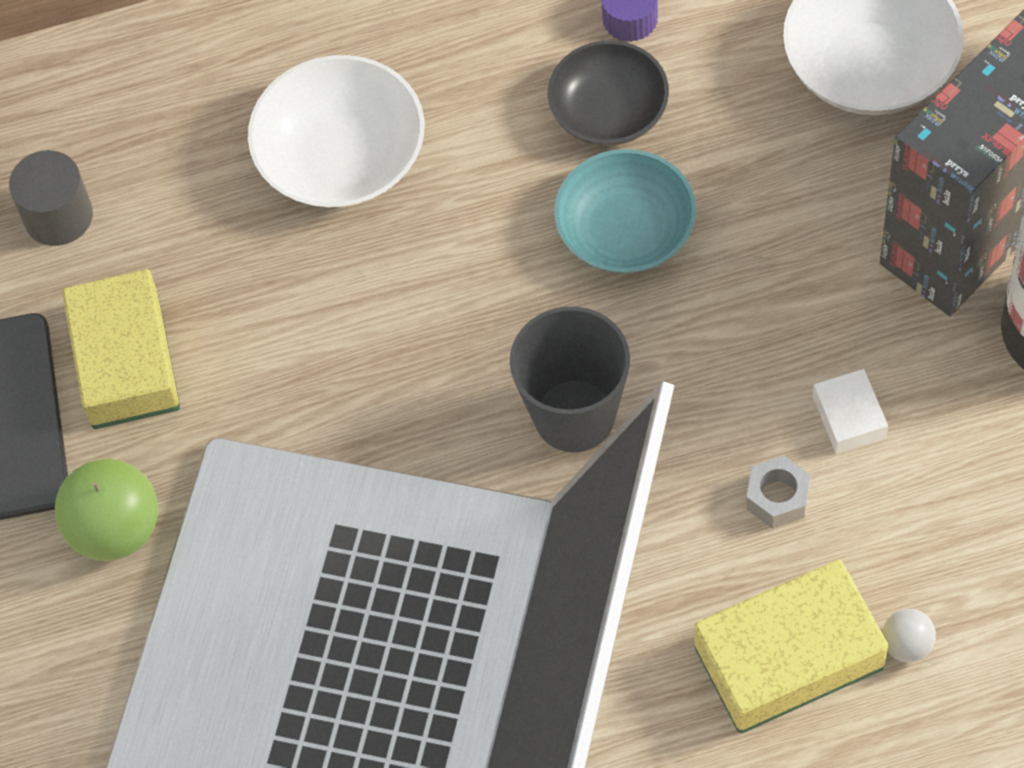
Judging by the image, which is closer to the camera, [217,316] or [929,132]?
[929,132]

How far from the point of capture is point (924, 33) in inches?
79.01

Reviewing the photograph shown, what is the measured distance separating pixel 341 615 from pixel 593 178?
1.189ft

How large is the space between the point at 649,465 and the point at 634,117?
1.394ft

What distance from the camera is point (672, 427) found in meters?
1.892

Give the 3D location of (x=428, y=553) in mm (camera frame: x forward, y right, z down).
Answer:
(1847, -54, 110)

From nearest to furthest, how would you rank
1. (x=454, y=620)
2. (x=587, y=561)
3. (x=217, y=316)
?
(x=587, y=561)
(x=454, y=620)
(x=217, y=316)

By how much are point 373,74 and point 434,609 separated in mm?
405

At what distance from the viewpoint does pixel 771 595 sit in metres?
1.791

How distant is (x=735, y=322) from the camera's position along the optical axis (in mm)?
1925

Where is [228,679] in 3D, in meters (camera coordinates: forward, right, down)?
(1.816, -0.181, 0.189)

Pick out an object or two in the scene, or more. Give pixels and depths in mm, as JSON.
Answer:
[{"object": "bowl", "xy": [336, 131], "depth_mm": 2007}, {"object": "cup", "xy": [571, 375], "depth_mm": 1902}]

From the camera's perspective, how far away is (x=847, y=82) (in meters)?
2.001

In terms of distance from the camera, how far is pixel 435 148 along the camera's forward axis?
6.563 ft

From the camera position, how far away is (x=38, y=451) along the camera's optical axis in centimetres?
190.2

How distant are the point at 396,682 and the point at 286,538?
12.6 centimetres

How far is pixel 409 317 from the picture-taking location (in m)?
1.941
